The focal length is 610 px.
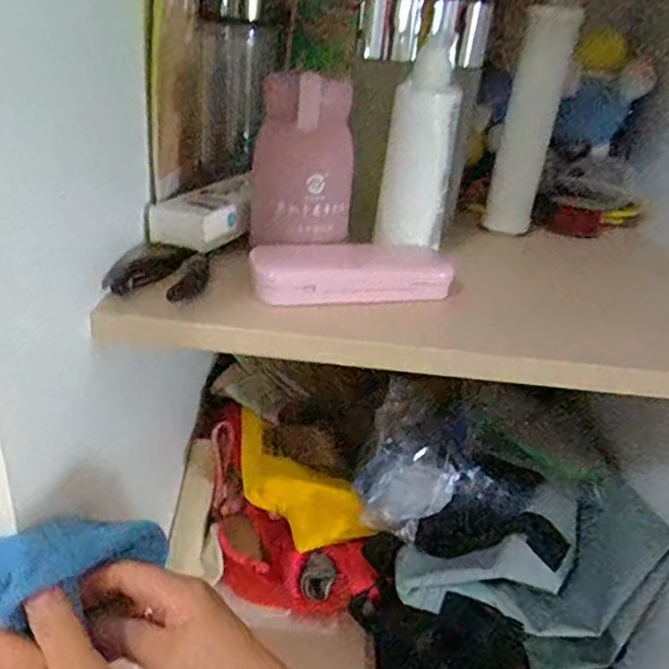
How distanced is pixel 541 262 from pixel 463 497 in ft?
0.822

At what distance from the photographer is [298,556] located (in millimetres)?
628

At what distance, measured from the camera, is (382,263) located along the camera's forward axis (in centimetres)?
43.9

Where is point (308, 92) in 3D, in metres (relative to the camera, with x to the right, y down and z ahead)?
(-0.017, -0.159, 0.398)

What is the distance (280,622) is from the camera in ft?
2.055

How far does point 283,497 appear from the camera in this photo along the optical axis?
617 millimetres

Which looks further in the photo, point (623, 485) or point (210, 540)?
point (210, 540)

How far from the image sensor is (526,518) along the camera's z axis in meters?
0.600

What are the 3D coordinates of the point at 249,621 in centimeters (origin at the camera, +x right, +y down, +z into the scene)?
(-8.8, 29.7, 62.7)

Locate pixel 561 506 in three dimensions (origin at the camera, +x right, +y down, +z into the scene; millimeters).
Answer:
(219, 166, 594)

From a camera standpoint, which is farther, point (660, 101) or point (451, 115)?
point (660, 101)

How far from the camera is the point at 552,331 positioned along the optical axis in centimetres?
66.1

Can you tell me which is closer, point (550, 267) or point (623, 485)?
point (623, 485)

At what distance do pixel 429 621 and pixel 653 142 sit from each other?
521mm

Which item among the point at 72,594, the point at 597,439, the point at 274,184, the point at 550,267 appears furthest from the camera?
the point at 550,267

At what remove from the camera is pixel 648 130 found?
1.982ft

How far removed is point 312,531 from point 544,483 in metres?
0.231

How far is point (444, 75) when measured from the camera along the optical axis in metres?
0.463

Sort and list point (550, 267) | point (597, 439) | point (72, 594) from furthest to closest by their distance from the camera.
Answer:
1. point (550, 267)
2. point (597, 439)
3. point (72, 594)

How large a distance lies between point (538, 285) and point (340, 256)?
282mm

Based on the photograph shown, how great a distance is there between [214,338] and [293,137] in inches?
5.81

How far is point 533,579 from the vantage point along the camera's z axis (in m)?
0.570

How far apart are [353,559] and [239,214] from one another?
366 millimetres
